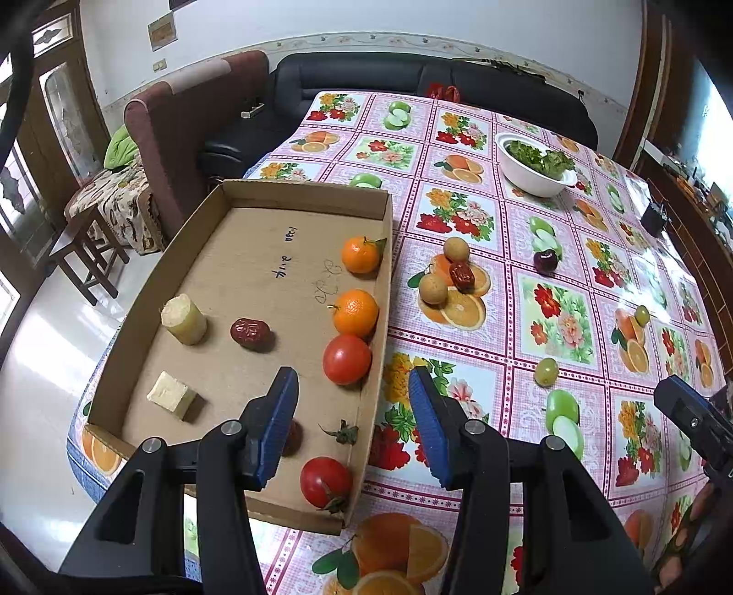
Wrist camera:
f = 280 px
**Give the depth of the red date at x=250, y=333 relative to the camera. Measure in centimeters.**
20.0

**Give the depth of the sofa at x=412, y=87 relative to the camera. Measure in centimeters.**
110.1

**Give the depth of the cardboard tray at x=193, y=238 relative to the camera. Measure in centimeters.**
26.4

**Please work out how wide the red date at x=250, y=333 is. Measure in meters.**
0.022

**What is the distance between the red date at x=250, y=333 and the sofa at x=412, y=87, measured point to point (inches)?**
57.8

